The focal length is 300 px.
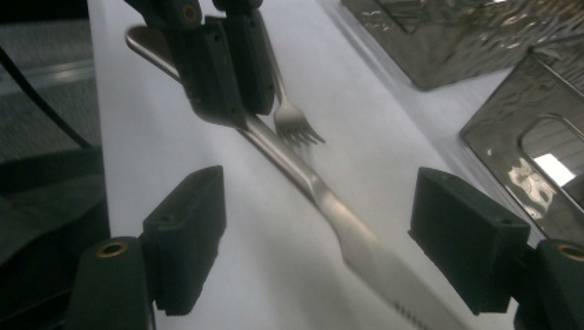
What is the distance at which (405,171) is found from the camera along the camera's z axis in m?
0.208

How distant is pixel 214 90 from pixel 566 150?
0.188 m

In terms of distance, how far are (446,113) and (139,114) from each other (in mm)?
237

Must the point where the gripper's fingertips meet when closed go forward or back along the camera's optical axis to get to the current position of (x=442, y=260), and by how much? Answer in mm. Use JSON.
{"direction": "back", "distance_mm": 27}

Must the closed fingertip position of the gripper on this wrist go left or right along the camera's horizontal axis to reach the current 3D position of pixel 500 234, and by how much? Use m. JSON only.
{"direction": "right", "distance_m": 0.038}

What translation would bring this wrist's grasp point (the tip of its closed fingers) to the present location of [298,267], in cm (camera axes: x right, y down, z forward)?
(-0.5, 5.0, 5.4)

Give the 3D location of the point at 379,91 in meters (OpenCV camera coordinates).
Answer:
(0.073, -0.062, 0.250)

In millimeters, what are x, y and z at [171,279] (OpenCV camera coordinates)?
(-27, 26, 68)

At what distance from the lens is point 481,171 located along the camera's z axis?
214 millimetres

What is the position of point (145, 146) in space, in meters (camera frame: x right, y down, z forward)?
(-0.098, -0.013, 0.200)

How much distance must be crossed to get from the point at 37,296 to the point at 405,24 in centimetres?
32.4

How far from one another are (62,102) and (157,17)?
3.890 ft

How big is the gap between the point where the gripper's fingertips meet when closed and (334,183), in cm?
8.8

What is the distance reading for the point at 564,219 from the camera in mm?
174

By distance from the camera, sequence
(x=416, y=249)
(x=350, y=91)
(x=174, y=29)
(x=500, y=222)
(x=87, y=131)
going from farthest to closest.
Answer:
(x=87, y=131), (x=350, y=91), (x=416, y=249), (x=174, y=29), (x=500, y=222)

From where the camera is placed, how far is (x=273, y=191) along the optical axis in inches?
7.49

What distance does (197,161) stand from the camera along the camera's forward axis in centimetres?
19.7

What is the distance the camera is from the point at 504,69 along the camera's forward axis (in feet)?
0.921

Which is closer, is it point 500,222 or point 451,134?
point 500,222

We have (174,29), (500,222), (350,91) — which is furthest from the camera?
(350,91)

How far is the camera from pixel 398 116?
23.6 centimetres

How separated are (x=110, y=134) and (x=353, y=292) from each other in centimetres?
18.5

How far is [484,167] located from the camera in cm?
21.6

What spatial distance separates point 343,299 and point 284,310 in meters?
0.032

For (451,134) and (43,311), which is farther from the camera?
(451,134)

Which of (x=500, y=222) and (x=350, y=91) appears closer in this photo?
(x=500, y=222)

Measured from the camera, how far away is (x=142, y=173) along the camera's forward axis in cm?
18.9
